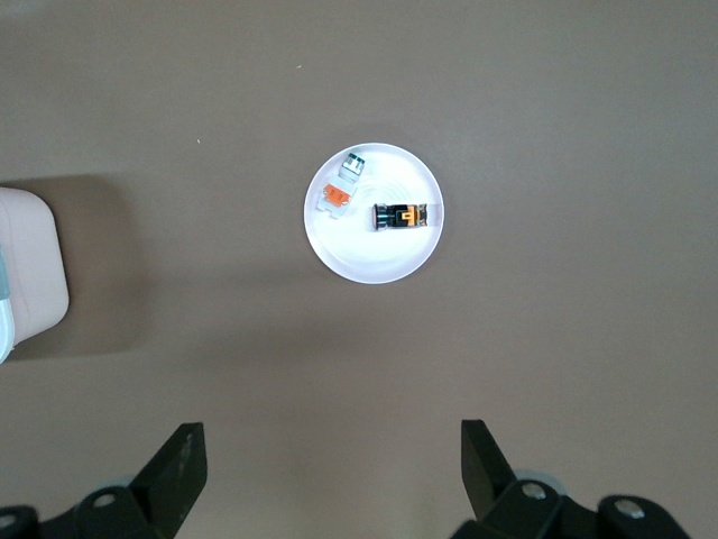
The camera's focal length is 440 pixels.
Edge to edge, the white plate @ x=365, y=255 spans 7.3 in.
From the look of it, the white plate @ x=365, y=255 is 23.5 in from the camera.
